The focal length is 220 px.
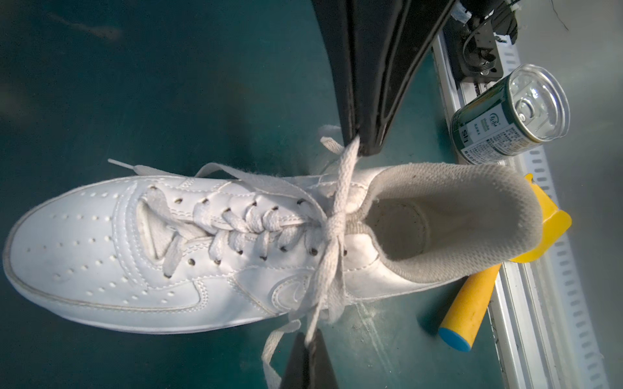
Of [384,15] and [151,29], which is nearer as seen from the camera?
[384,15]

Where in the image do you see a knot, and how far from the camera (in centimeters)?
[333, 225], 8.8 centimeters

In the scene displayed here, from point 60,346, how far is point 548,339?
0.445 metres

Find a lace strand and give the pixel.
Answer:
(325,289)

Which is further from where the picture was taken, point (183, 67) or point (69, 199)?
point (183, 67)

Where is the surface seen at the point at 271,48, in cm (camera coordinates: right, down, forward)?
(-3.5, -15.2, 21.5)

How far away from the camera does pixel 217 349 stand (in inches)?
6.47

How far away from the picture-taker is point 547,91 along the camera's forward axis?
208mm

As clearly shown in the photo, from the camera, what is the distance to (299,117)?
21.0 cm

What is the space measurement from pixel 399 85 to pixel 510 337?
28.5 centimetres

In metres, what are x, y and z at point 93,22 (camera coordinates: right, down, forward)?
(-0.174, -0.146, 0.179)

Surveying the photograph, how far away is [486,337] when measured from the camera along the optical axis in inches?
8.83

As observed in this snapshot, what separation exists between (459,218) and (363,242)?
88mm

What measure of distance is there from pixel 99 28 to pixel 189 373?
0.866 ft

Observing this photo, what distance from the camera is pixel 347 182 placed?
9.0 centimetres

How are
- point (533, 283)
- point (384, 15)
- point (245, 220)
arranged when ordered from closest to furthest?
point (384, 15), point (245, 220), point (533, 283)

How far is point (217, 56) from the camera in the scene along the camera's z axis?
0.655 feet

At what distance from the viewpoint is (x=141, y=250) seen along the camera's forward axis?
107 mm

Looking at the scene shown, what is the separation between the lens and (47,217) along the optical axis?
0.110 m
